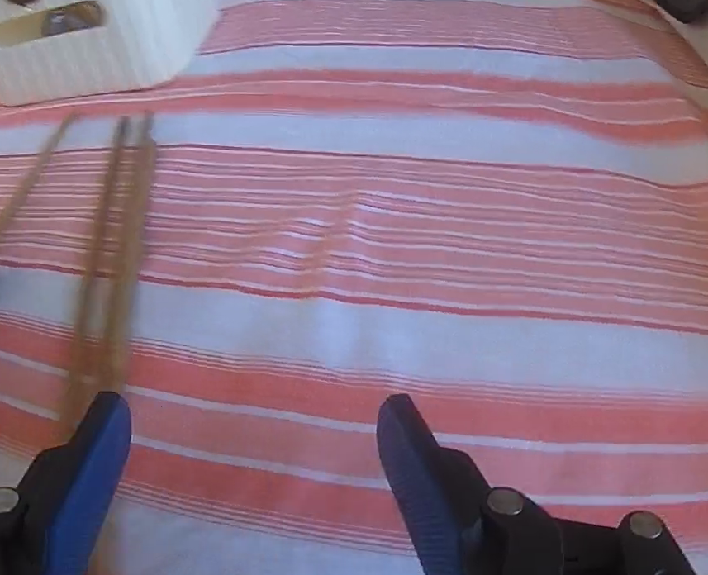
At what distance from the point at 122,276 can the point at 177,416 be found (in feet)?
0.217

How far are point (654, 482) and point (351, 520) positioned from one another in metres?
0.098

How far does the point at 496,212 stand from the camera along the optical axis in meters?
0.203

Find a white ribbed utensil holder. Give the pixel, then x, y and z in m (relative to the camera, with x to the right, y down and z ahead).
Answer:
[112,25], at (-0.132, -0.152, 0.239)

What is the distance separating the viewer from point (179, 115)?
25.1 centimetres

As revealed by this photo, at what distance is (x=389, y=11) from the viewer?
1.051 ft

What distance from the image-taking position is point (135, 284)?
0.183 metres

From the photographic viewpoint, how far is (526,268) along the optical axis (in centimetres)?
18.5

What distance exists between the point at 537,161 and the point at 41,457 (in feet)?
0.725

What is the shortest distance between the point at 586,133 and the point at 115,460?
0.246 metres

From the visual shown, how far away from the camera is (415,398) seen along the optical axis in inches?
6.16

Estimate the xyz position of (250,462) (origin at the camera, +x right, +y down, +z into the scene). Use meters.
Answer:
(-0.029, 0.053, 0.143)

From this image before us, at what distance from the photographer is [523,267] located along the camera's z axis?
0.186m

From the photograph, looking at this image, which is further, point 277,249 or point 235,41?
point 235,41

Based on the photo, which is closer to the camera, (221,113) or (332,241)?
(332,241)

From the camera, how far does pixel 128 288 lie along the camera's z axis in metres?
0.181

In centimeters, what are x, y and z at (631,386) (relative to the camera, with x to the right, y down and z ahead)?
(9.7, 3.4, 15.4)

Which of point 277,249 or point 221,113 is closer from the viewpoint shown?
point 277,249
